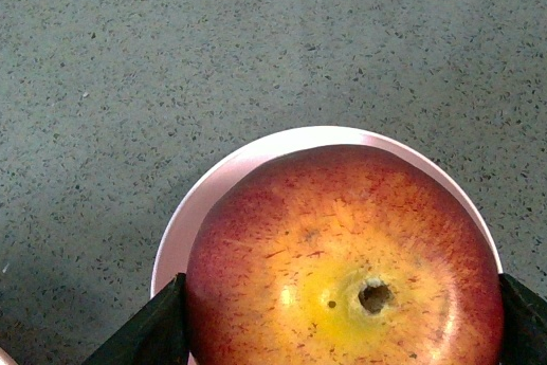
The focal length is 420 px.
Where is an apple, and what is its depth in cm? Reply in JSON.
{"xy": [345, 311], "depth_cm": 7.6}
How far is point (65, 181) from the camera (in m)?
0.211
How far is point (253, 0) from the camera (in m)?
0.255
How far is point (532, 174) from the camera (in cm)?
20.0
